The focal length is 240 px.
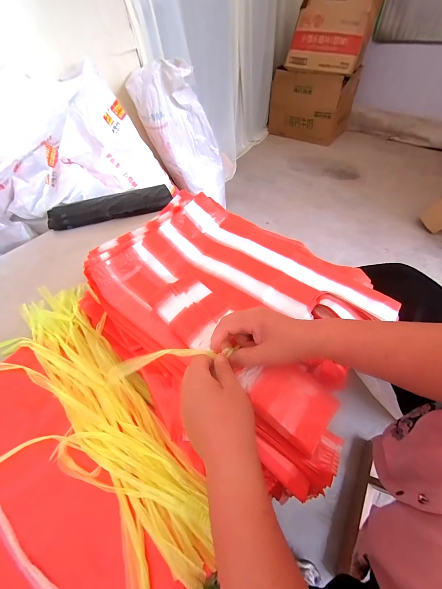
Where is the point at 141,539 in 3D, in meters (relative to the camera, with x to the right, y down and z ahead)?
(-0.093, 0.286, 0.284)

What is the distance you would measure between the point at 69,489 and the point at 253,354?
314 mm

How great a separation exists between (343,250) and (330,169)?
84.1cm

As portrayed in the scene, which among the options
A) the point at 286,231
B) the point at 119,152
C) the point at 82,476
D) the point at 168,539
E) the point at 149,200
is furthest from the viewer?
the point at 286,231

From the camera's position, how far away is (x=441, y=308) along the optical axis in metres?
0.490

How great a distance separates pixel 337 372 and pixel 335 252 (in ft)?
3.300

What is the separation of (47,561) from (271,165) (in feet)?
6.549

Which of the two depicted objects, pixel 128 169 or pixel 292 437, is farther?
pixel 128 169

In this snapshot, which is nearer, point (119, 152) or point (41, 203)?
point (41, 203)

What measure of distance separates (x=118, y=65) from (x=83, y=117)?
0.372m

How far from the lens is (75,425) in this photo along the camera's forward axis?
1.133 ft

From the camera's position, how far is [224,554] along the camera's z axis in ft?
0.655

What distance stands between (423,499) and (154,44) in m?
1.583

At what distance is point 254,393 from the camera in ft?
1.037

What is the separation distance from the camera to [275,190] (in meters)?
1.598

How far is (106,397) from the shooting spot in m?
0.362

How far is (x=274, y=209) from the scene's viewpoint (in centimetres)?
143.9

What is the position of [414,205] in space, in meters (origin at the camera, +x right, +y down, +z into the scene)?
(1.117, -0.512, 1.406)

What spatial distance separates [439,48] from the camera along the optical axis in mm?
1577

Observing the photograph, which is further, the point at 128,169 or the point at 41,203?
the point at 128,169

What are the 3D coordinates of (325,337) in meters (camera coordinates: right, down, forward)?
(0.129, 0.054, 0.302)

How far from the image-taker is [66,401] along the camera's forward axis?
14.35 inches

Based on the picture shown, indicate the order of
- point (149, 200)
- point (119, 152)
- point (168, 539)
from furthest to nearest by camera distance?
point (119, 152)
point (149, 200)
point (168, 539)
